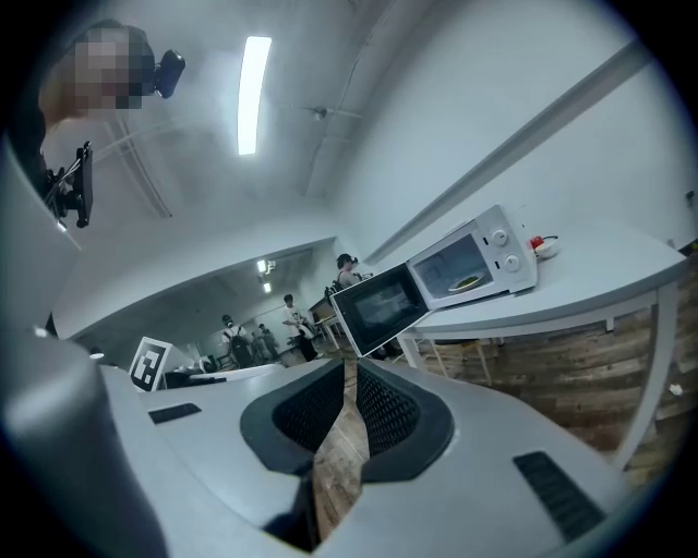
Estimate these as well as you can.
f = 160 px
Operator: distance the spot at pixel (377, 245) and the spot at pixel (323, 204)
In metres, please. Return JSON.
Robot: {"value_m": 1.47}
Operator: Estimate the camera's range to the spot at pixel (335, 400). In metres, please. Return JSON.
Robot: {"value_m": 0.09}
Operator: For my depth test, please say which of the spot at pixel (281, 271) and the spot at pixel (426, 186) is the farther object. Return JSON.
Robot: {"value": "spot at pixel (281, 271)"}
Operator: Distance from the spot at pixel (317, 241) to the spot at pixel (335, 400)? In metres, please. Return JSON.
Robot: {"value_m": 2.86}
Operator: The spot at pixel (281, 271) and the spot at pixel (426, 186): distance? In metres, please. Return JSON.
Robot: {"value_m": 4.35}
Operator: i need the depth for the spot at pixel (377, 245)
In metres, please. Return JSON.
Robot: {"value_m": 2.44}
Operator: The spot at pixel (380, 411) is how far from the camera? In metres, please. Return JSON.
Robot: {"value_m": 0.08}
